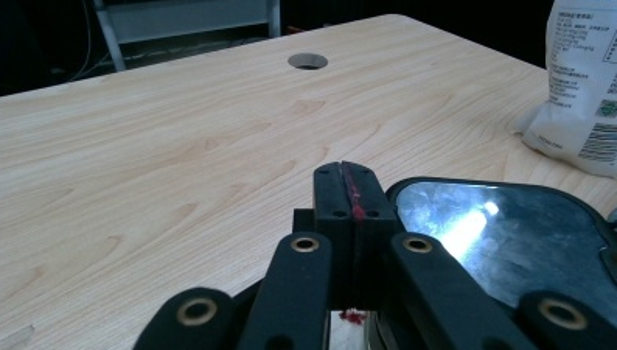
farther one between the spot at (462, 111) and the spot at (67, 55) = the spot at (67, 55)
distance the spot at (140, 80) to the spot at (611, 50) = 411 millimeters
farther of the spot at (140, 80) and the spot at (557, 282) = the spot at (140, 80)
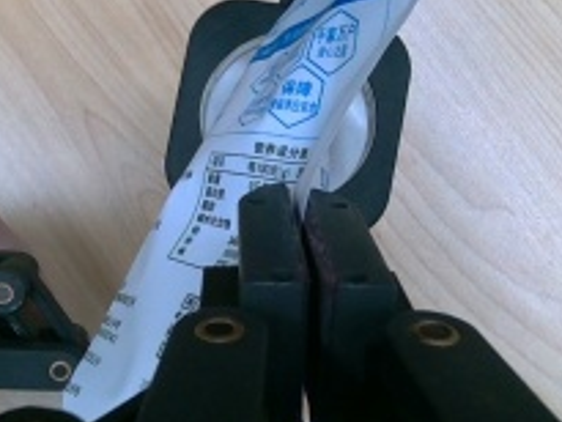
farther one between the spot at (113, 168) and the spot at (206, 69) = the spot at (113, 168)
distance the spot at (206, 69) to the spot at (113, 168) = 99 millimeters
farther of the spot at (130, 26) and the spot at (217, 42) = the spot at (130, 26)
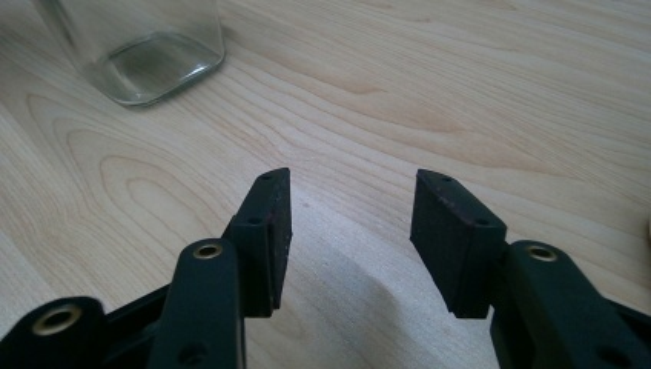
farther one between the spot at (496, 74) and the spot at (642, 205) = the spot at (496, 74)
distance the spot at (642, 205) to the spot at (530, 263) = 133 millimeters
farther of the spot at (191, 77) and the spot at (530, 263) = the spot at (191, 77)
